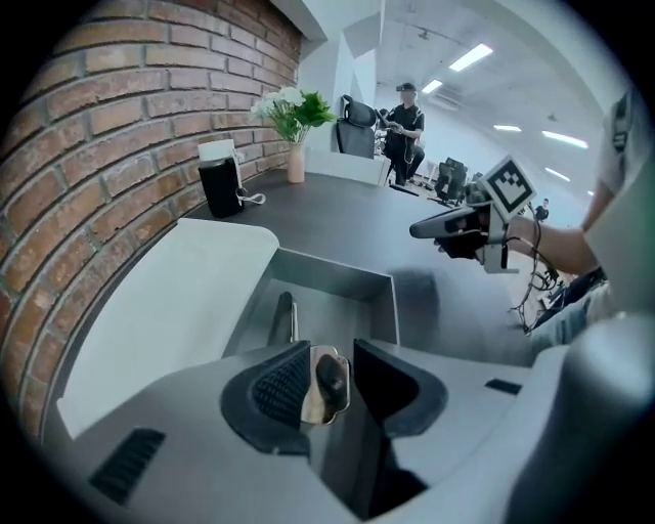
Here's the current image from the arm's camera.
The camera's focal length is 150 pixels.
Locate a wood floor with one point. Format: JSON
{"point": null}
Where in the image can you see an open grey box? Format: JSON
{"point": [337, 275]}
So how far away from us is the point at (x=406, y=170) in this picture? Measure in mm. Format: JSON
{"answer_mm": 1617}
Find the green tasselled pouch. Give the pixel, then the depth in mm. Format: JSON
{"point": null, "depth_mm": null}
